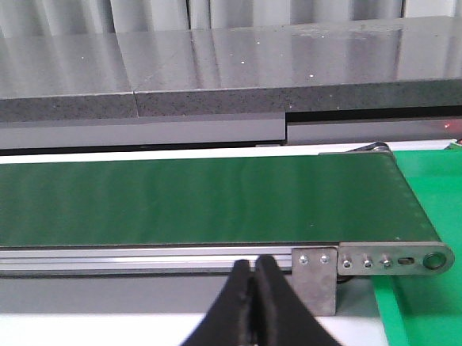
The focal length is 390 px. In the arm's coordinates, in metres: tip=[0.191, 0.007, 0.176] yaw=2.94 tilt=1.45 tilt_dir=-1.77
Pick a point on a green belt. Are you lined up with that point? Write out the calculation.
Green belt: at (198, 198)
Going straight down, the gripper lands: below the picture
Error right in the picture ≈ -0.055 m
Error up in the picture ≈ 0.218 m
Picture right, in the arm's axes = (cos(yaw), sin(yaw)) = (cos(2.94), sin(2.94)) = (-0.980, 0.200)
Picture up, in the arm's axes = (-sin(yaw), cos(yaw)) = (-0.200, -0.980)
Move = error right × picture right + error up × picture up = -0.055 × (-0.980, 0.200) + 0.218 × (-0.200, -0.980) = (0.010, -0.225) m
Goal = tip + move = (0.191, 0.007) + (0.010, -0.225) = (0.201, -0.218) m
Distance to move = √(0.010² + (-0.225)²) = 0.225 m
Lined up (within 0.02 m)? 0.225 ≥ 0.02, so no
